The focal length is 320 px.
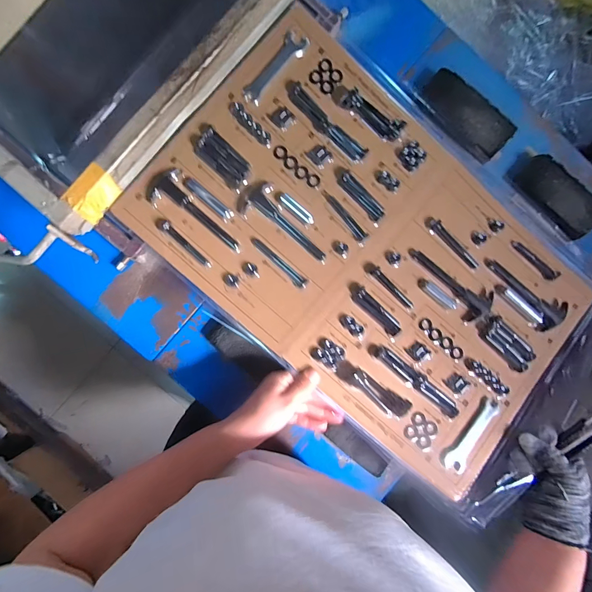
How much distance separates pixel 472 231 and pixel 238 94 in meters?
0.391

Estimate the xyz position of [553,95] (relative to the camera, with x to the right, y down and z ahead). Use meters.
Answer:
(1.076, -0.837, 1.484)

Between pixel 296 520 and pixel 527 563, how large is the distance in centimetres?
38.8

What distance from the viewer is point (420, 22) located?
545 mm

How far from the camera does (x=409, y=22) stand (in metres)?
0.538

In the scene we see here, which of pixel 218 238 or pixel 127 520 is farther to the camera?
pixel 218 238

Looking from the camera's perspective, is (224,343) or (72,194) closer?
(72,194)

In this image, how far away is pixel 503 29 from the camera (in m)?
1.642

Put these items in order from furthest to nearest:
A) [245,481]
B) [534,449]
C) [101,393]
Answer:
[101,393], [534,449], [245,481]

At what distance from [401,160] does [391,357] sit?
0.286 m

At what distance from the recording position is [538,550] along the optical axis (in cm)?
42.3

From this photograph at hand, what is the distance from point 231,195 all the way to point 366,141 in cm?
20.9

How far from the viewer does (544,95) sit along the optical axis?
1489mm

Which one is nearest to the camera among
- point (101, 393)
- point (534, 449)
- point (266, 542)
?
point (266, 542)

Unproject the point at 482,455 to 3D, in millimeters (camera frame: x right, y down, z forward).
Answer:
(261, 226, 453)

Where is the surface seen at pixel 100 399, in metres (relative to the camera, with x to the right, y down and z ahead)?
(-0.866, 0.457, 1.336)

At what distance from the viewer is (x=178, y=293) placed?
0.470 meters

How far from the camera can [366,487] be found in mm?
493

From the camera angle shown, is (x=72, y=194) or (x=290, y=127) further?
(x=290, y=127)

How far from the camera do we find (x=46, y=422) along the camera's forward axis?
129.0 centimetres

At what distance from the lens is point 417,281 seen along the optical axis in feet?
1.583

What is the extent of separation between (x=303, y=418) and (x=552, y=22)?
7.219 feet

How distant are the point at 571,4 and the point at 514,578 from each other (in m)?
2.407
